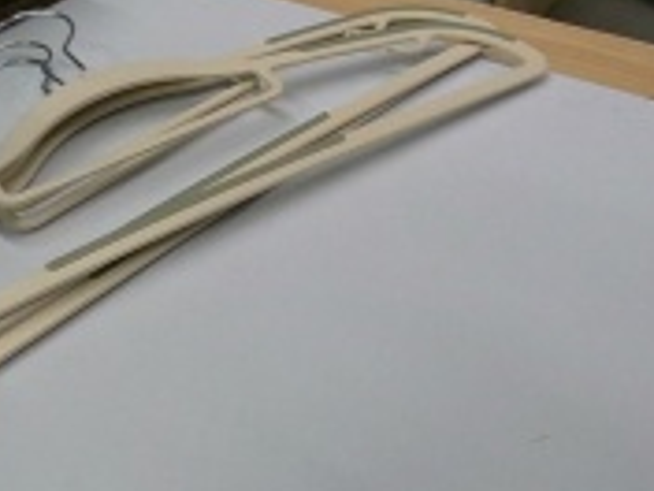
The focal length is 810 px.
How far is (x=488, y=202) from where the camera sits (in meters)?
0.363

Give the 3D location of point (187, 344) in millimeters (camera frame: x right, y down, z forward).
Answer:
(-53, 37, 302)

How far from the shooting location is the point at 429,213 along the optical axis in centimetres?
35.8

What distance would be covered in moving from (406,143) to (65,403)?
20.6 centimetres

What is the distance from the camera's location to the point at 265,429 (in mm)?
273

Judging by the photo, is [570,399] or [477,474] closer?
[477,474]

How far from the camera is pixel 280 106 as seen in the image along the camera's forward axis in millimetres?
426

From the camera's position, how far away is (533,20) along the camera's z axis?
1.713ft

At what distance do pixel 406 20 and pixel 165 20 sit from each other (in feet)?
0.495

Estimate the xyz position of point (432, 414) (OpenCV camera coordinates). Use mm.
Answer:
(35, 57, 278)

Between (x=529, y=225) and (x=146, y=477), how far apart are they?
0.191 m

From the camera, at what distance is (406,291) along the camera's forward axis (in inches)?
12.66

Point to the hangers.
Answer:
(224, 113)

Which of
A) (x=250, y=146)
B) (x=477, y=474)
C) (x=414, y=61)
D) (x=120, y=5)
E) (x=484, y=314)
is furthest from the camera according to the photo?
(x=120, y=5)

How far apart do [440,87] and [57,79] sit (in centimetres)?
21.5

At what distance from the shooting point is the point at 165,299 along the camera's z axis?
31.9 centimetres

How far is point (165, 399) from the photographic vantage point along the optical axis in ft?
0.927

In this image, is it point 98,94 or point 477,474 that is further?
point 98,94
